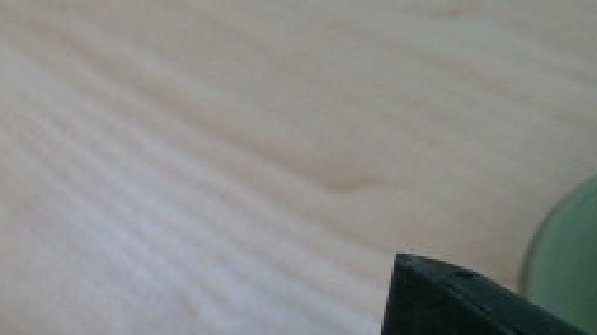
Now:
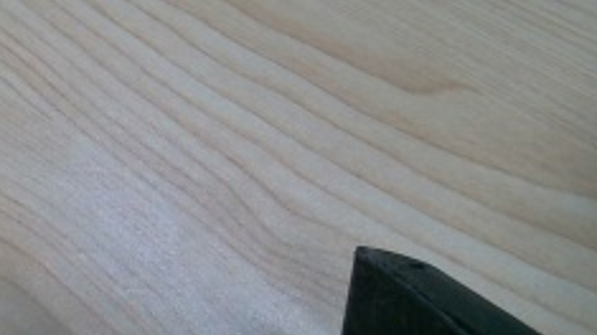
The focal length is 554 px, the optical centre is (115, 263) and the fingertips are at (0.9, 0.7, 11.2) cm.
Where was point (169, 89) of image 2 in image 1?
[119, 197]
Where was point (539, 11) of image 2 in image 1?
[446, 108]
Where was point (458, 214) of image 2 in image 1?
[373, 303]
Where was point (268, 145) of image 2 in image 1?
[206, 248]
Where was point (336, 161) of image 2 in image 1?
[267, 259]
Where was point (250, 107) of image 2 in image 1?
[191, 212]
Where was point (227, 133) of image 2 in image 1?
[170, 237]
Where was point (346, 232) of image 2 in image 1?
[275, 324]
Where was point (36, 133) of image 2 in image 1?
[4, 243]
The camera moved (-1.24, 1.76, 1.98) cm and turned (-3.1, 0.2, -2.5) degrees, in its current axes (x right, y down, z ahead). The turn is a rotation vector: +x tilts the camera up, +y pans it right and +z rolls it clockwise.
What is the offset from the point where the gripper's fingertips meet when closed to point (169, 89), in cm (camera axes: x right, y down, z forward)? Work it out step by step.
In image 1: (119, 197)
Lens distortion: small
With the camera's turn undone = (119, 197) rotated by (3.1, -0.2, 2.5) degrees = (121, 167)
Disparity in y = 167 - 89 = 78 px
Pixels from centre = 167 - 263 = -96 px
Depth = (focal length * move down - pixels from centre * move ahead) / disparity = (554 * 1.76 - (-96) * 1.98) / 78 = (975.04 - (-190.08)) / 78 = 1165.12 / 78 = 14.9 cm
Right of the camera = (x - centre x) * depth / focal length = (169 - 115) * 14.9 / 554 = 1.5 cm
Down from the camera = (y - centre y) * depth / focal length = (89 - 263) * 14.9 / 554 = -4.7 cm
Offset = (right, down, depth) - fingertips = (1.5, -4.7, 14.9) - (0.9, 0.7, 11.2) = (0.6, -5.4, 3.7) cm
Between the fingers? no
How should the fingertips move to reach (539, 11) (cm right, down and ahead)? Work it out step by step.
In image 1: (446, 108)
Lens distortion: small
With the camera's turn undone = (446, 108) rotated by (3.1, -0.2, 2.5) degrees = (456, 90)
Disparity in x = 456 - 539 = -83 px
Pixels from centre = 456 - 115 = 341 px
Depth = (focal length * move right - pixels from centre * move ahead) / disparity = (554 * (-1.24) - 341 * 1.98) / (-83) = (-686.96 - 675.18) / (-83) = -1362.14 / (-83) = 16.4 cm
Right of the camera: about 12.7 cm
Down from the camera: about -7.6 cm
Offset = (right, down, depth) - fingertips = (12.7, -7.6, 16.4) - (0.9, 0.7, 11.2) = (11.8, -8.3, 5.2) cm
Between the fingers? no
